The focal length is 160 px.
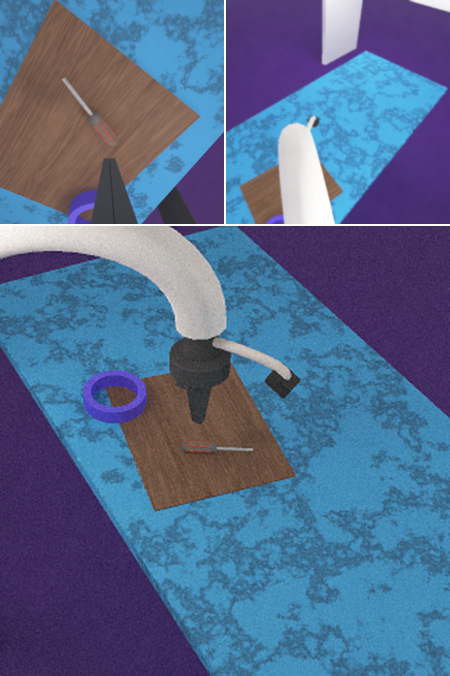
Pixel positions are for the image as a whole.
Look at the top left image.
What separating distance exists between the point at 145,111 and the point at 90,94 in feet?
0.249

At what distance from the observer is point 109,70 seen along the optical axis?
0.187 metres

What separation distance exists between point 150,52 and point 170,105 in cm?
7.4

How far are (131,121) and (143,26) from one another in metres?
0.115

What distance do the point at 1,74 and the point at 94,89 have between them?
112mm

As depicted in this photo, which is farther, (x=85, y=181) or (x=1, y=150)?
(x=85, y=181)

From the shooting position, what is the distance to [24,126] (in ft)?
0.675

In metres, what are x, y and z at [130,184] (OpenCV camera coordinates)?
(0.032, 0.123, 0.273)

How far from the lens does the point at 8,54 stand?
17.1 centimetres

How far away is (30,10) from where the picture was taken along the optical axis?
0.156 meters

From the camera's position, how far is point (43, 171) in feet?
0.791

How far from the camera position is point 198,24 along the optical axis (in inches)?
7.06

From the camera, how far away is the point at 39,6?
15.6cm

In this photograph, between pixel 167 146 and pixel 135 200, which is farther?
pixel 135 200

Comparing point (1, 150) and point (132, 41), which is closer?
point (132, 41)

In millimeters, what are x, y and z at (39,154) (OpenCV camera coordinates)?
(-108, 64, 227)

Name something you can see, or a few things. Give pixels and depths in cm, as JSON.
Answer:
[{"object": "screwdriver", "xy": [95, 119], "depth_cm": 19.3}]

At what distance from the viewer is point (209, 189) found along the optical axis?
48.78 inches
